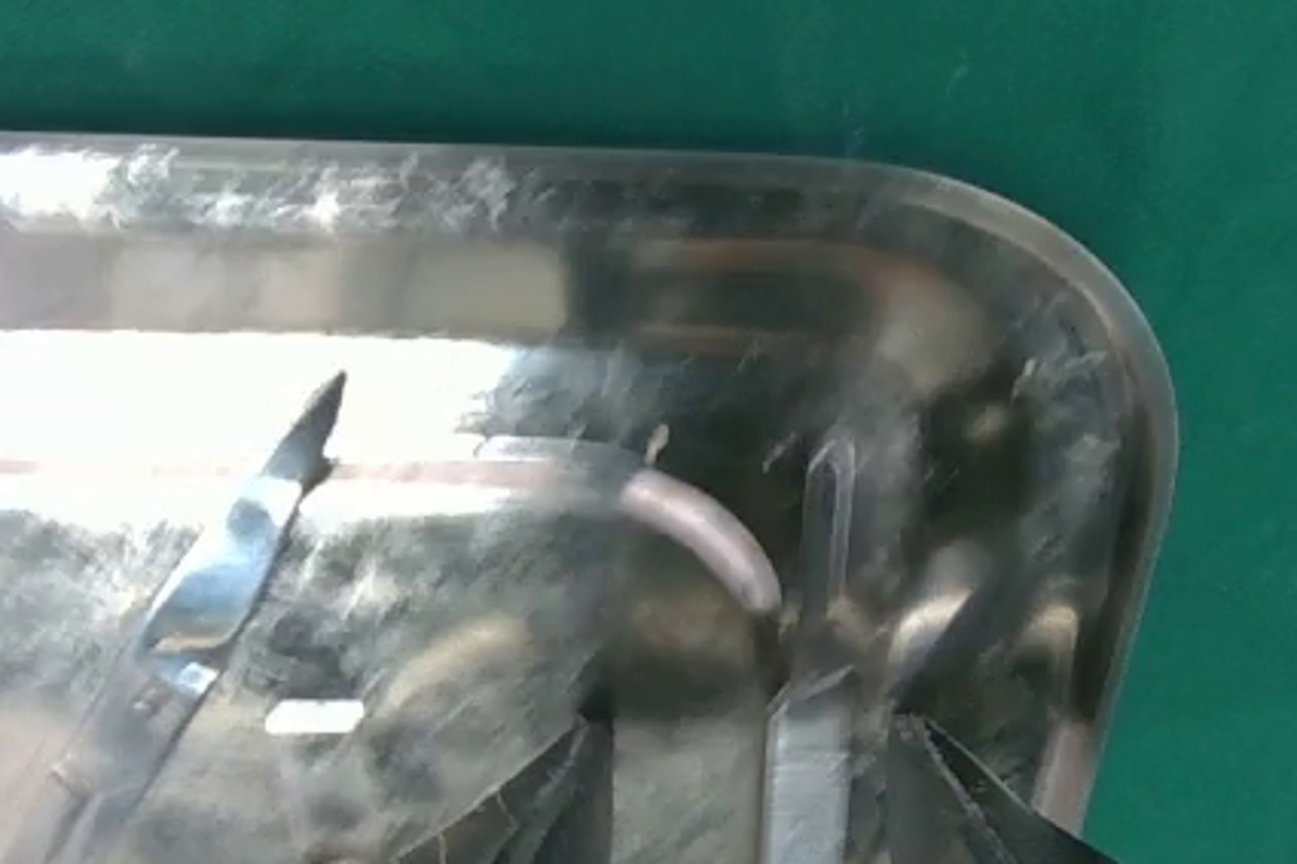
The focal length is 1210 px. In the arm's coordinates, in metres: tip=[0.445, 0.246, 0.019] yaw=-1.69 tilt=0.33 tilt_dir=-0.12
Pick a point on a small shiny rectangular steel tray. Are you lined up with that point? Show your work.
Small shiny rectangular steel tray: pixel (773, 453)
Going straight down, the gripper lands at: (742, 745)
Offset right in the picture: about 0.004 m
Offset up in the picture: about 0.041 m
Picture right, in the arm's axes = (cos(yaw), sin(yaw)) = (cos(-1.69), sin(-1.69)) = (-0.119, -0.993)
Picture up, in the arm's axes = (-sin(yaw), cos(yaw)) = (0.993, -0.119)
Move = offset right * picture right + offset up * picture up = 0.004 * (-0.119, -0.993) + 0.041 * (0.993, -0.119) = (0.040, -0.009) m
Goal = tip + move = (0.445, 0.246) + (0.040, -0.009) = (0.485, 0.237) m
Distance to move = sqrt(0.040^2 + (-0.009)^2) = 0.041 m
Lined up (within 0.02 m)? 0.041 >= 0.02, so no
